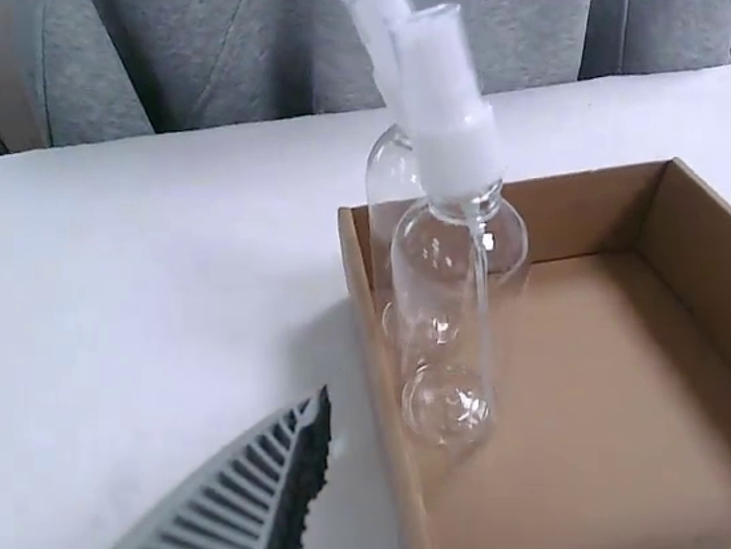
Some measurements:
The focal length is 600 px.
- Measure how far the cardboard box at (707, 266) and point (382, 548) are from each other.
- 20.1 cm
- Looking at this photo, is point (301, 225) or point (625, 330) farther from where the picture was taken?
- Point (301, 225)
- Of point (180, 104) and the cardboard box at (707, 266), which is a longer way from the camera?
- Point (180, 104)
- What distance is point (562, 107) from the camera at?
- 46.3 cm
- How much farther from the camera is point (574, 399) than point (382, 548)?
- 4.2 cm
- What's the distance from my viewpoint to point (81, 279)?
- 36.0 cm
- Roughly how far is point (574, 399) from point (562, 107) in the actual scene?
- 27.2 cm
